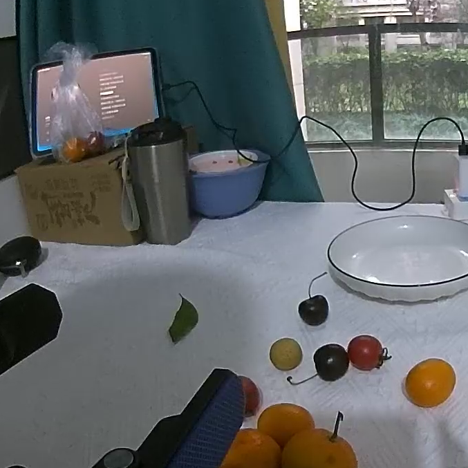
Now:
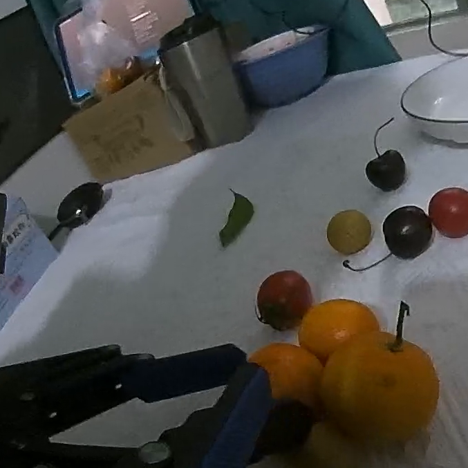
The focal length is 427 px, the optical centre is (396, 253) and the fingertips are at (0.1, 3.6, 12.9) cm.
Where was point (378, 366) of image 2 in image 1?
[324, 450]
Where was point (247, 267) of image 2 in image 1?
[195, 364]
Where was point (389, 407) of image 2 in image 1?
out of view
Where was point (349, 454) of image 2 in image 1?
out of view
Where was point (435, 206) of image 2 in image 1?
[352, 347]
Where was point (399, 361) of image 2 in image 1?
[336, 448]
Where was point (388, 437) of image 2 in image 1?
out of view
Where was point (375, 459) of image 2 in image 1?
out of view
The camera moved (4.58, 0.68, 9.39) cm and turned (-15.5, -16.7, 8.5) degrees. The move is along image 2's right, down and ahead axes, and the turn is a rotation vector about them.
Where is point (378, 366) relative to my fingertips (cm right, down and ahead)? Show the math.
In image 1: (324, 450)
Lens distortion: significant, but it mostly cancels in the depth
With the camera's turn undone = (324, 450) rotated by (15.5, 16.7, -8.5) degrees = (470, 321)
Parallax in x = 470 − 378 = 92 px
Pixels from centre = 470 − 396 = 74 px
Depth = (focal length × move right − pixels from centre × move ahead) / parallax = (427 × 4.58 − 74 × 9.39) / 92 = (1955.66 − 694.86) / 92 = 1260.8 / 92 = 13.7 cm
Right of the camera = (x − centre x) × depth / focal length = (378 − 396) × 13.7 / 427 = -0.6 cm
Down from the camera = (y − centre y) × depth / focal length = (366 − 253) × 13.7 / 427 = 3.6 cm
From the fingertips = (right, down, depth) − fingertips = (-0.6, 3.6, 13.7) − (0.1, 3.6, 12.9) = (-0.7, 0.0, 0.8) cm
Between the fingers? maybe
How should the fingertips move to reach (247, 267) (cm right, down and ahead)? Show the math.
In image 1: (195, 364)
Lens distortion: too large to triangulate
Depth ≈ 28.0 cm
Right of the camera ≈ -10.2 cm
Down from the camera ≈ 0.9 cm
From the fingertips = (right, down, depth) − fingertips = (-10.2, 0.9, 28.0) − (0.1, 3.6, 12.9) = (-10.3, -2.7, 15.1) cm
Between the fingers? no
